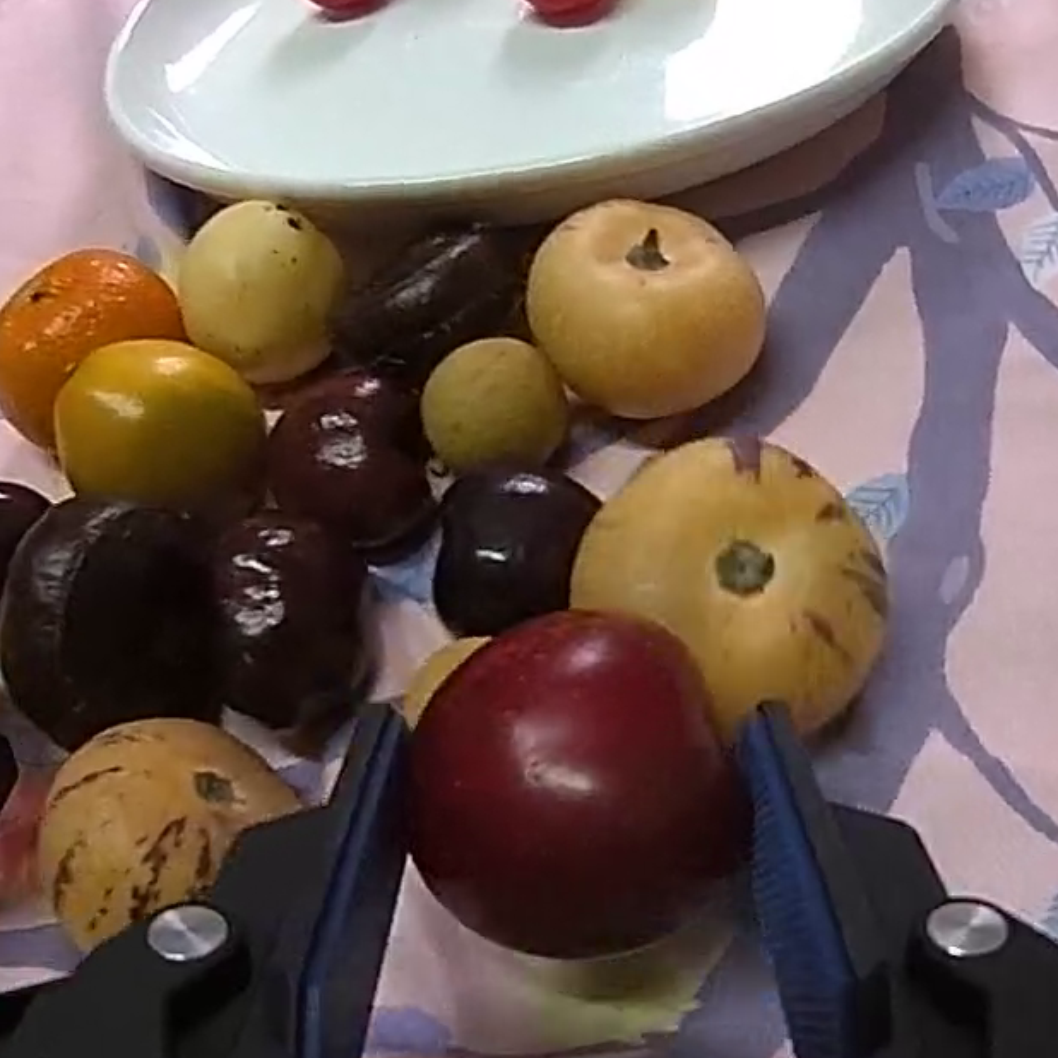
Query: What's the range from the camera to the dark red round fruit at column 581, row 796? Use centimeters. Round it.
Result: 10 centimeters
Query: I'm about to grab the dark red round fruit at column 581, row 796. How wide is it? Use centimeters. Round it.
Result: 4 centimeters
